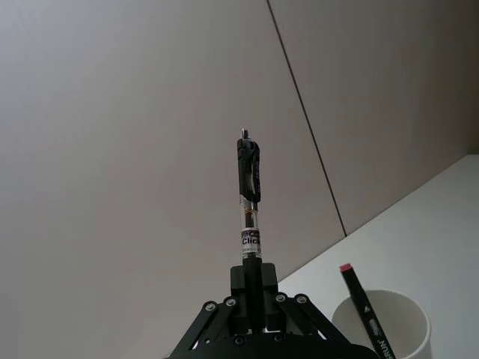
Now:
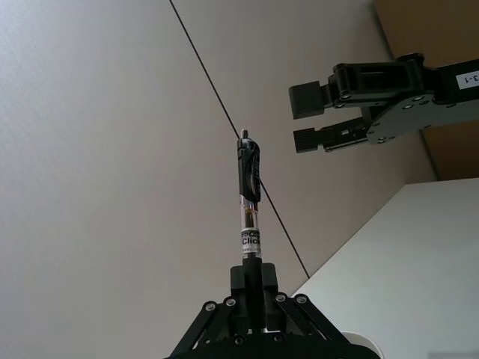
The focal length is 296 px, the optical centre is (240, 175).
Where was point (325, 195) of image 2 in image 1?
[375, 156]
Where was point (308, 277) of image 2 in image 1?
[345, 235]
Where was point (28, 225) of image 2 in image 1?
[86, 150]
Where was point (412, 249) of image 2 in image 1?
[463, 223]
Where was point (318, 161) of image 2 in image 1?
[374, 119]
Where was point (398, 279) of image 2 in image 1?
[443, 250]
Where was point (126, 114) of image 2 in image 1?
[182, 47]
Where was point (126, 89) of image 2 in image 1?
[183, 20]
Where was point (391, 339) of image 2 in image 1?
[427, 306]
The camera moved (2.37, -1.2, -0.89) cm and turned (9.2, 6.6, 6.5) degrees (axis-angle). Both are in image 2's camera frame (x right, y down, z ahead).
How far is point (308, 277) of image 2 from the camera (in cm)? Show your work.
Same point in image 1: (345, 235)
Lens distortion: small
With the camera's turn undone = (345, 235) rotated by (-9.2, -6.6, -6.5) degrees = (320, 273)
Disparity in x = 320 - 308 = 12 px
Pixels from centre = 320 - 240 = 80 px
Depth = (focal length * move right - pixels from centre * move ahead) / disparity = (296 * 2.37 - 80 * (-0.89)) / 12 = (701.52 - (-71.2)) / 12 = 772.72 / 12 = 64.4 cm
